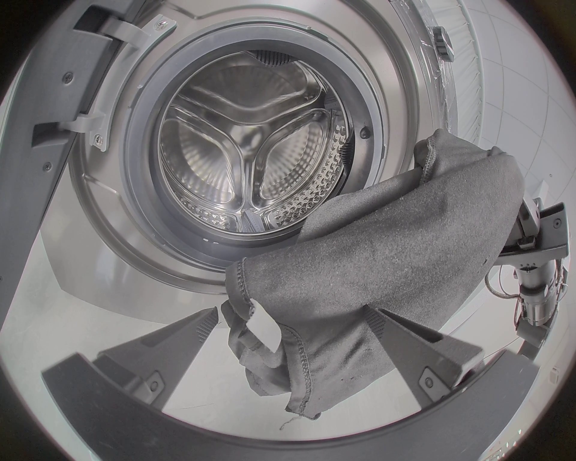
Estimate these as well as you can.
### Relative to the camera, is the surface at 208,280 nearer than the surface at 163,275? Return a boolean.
False

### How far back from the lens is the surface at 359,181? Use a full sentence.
The z-distance from the camera to the surface at 359,181 is 0.23 metres.

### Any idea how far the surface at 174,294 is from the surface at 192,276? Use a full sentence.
From the surface at 174,294 to the surface at 192,276 it is 0.07 metres.

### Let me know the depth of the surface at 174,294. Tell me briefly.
The camera depth at the surface at 174,294 is 0.23 metres.

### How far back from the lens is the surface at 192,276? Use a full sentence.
The distance from the camera to the surface at 192,276 is 0.22 metres.

